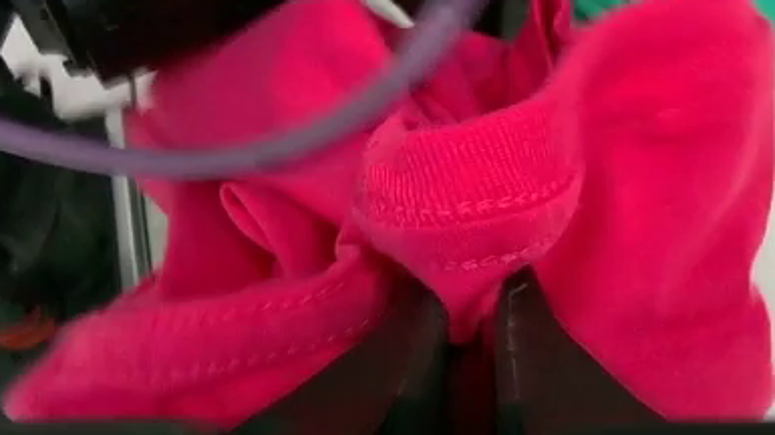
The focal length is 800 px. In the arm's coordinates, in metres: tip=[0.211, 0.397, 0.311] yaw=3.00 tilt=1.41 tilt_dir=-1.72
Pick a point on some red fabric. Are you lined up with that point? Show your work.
Red fabric: pixel (623, 226)
Where the gripper would land if it went straight down: (481, 273)
Error right in the image ≈ 0.027 m
Error up in the image ≈ 0.009 m
Image right, in the arm's axes = (cos(yaw), sin(yaw)) = (cos(3.00), sin(3.00)) = (-0.990, 0.141)
Image up, in the arm's axes = (-sin(yaw), cos(yaw)) = (-0.141, -0.990)
Move = error right * image right + error up * image up = 0.027 * (-0.990, 0.141) + 0.009 * (-0.141, -0.990) = (-0.028, -0.005) m
Target = tip + move = (0.211, 0.397) + (-0.028, -0.005) = (0.183, 0.392) m
Length of the move = sqrt((-0.028)^2 + (-0.005)^2) = 0.028 m
Lined up (within 0.02 m)? 0.028 >= 0.02, so no
